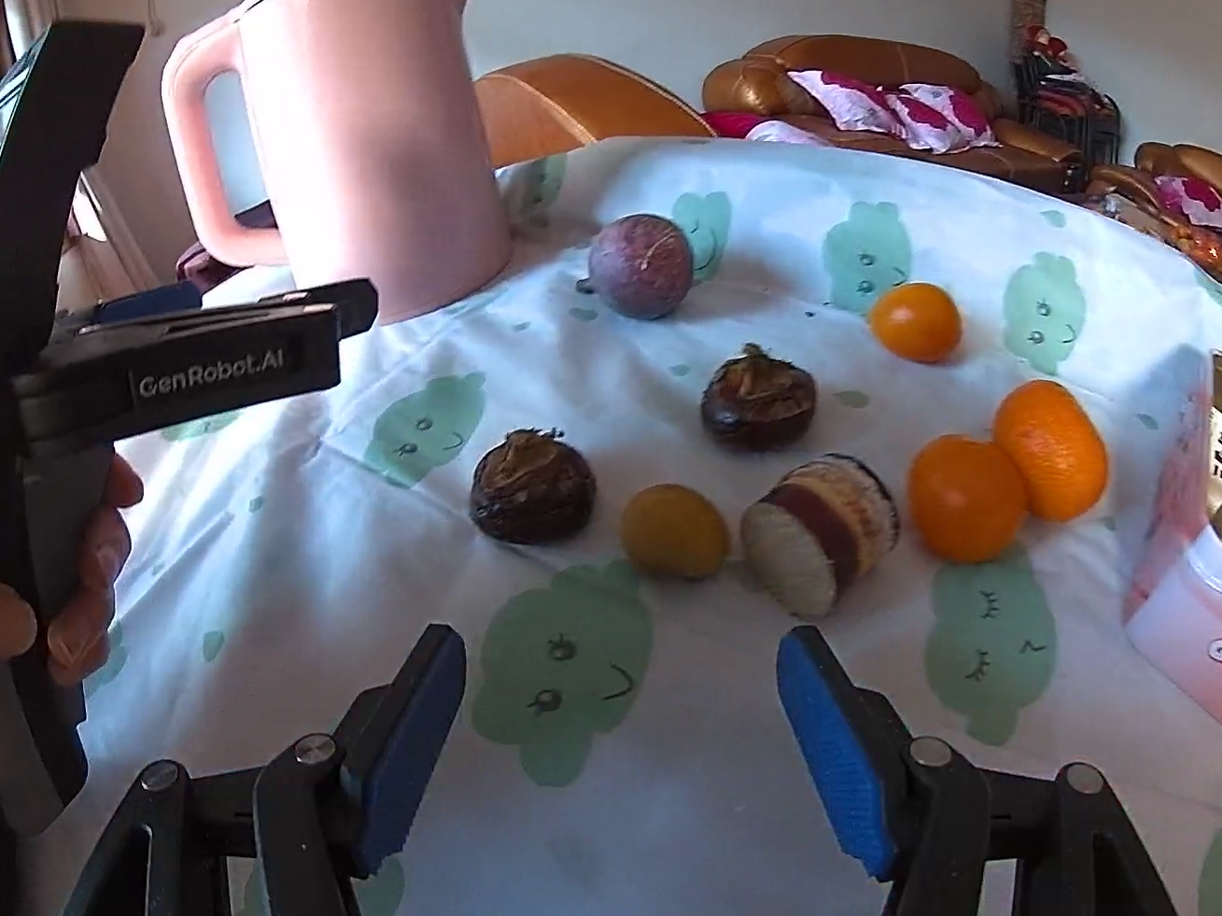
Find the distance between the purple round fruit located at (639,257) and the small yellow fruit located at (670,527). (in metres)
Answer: 0.133
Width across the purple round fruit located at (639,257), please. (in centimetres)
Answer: 4.6
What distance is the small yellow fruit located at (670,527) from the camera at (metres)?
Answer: 0.150
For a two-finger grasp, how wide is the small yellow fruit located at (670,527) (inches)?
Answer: 1.1
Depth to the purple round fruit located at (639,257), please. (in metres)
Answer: 0.229
